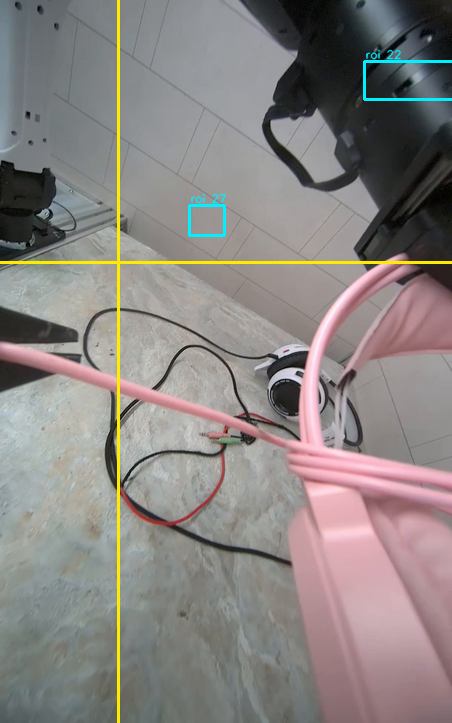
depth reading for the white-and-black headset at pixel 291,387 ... 44.6 cm
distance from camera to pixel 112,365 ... 39.4 cm
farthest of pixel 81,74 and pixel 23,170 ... pixel 81,74
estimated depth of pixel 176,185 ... 62.2 cm
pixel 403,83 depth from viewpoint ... 11.4 cm
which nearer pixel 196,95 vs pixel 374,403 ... pixel 196,95
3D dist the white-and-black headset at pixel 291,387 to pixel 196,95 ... 60.8 cm
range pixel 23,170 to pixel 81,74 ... 39.7 cm
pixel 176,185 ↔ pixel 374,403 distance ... 70.0 cm
